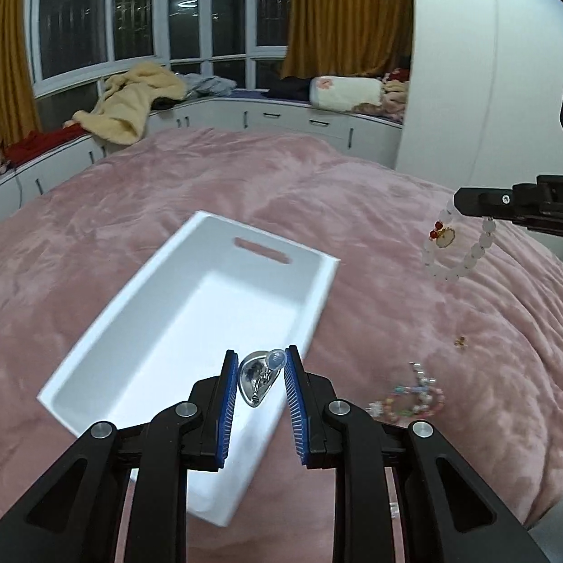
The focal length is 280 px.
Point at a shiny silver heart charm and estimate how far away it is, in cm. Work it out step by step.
Location: (260, 368)
Edge pixels: (242, 396), (271, 351)
Apparent size = sqrt((271 - 242)**2 + (396 - 351)**2) = 54 px
True size ~ 2.5 cm
Distance from the camera = focal length * true size / apparent size = 280 * 2.5 / 54 = 13.0 cm
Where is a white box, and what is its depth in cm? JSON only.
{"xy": [204, 296], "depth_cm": 38.5}
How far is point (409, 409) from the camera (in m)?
0.279
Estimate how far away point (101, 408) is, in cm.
25.1
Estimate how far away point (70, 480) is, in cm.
4.8
